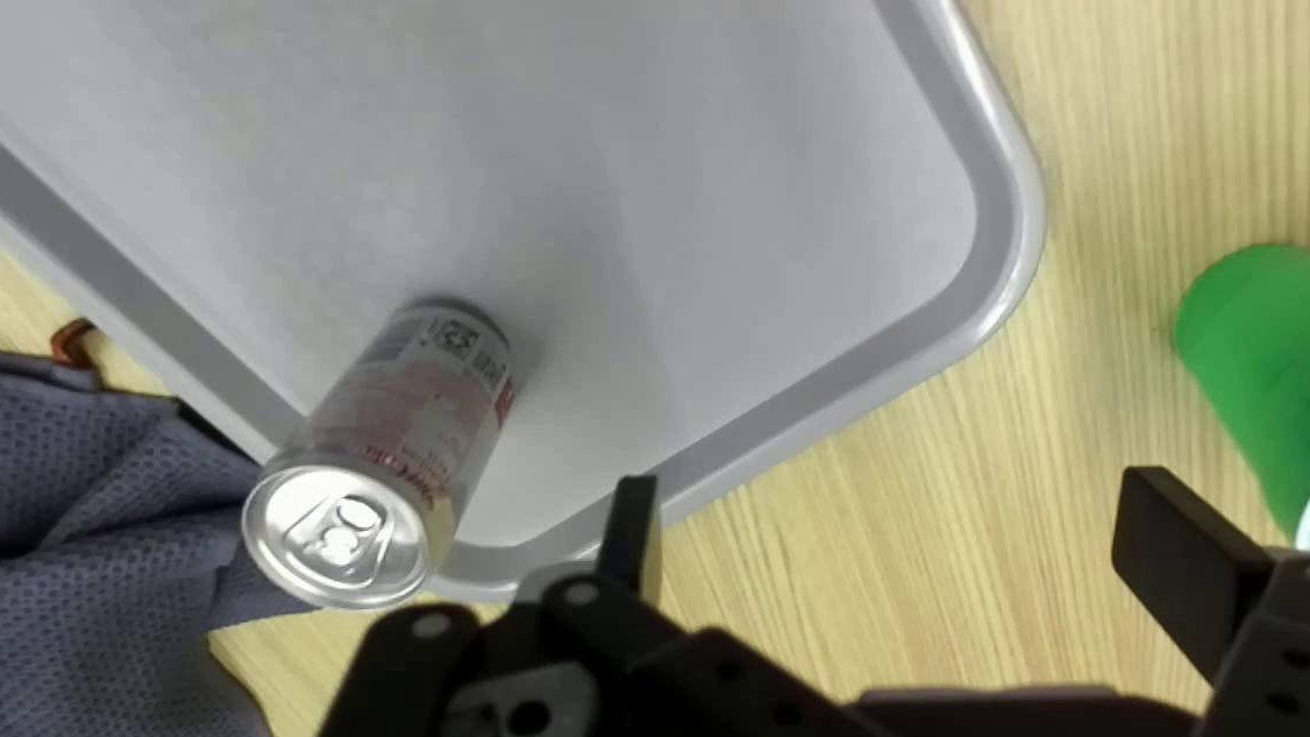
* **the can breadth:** 0.05 m
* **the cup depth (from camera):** 0.25 m
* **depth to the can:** 0.26 m
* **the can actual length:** 0.11 m
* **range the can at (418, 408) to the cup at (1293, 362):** 0.26 m
